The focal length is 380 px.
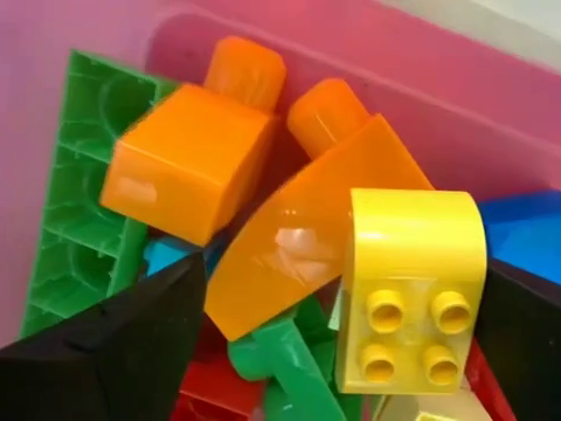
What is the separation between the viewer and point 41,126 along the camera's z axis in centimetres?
17.5

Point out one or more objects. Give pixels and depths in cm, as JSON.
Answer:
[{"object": "orange block", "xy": [195, 152], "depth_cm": 10.6}, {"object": "yellow block", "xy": [411, 287], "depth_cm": 9.0}]

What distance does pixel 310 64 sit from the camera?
0.497 feet

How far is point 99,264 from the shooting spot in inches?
6.51

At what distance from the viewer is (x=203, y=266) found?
103mm

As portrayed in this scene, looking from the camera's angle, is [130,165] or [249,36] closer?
[130,165]

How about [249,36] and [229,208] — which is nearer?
[229,208]

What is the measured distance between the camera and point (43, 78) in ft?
0.556

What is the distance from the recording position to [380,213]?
0.304ft

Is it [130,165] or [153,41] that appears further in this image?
[153,41]

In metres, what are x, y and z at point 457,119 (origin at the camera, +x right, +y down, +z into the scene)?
(0.071, -0.036, 0.148)

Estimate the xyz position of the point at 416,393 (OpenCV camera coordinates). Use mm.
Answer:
(37, 49, 99)

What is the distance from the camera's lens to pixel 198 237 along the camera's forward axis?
106 millimetres

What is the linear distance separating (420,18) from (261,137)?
80mm

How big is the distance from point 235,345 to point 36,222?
11.4 centimetres

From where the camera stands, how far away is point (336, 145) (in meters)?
0.124

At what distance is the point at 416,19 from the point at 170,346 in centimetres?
14.1
